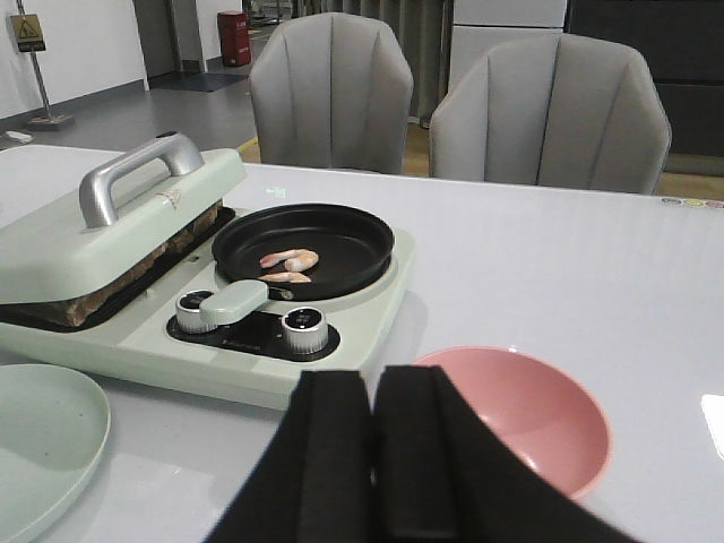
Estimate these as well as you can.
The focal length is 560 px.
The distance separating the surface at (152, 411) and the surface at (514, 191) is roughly 593 mm.
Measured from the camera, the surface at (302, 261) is 496 mm away.
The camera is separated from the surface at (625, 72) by 1143 mm.
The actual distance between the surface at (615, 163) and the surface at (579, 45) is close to 273 mm.
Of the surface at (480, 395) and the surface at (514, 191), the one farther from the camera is the surface at (514, 191).
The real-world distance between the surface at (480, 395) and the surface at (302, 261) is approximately 193 mm.
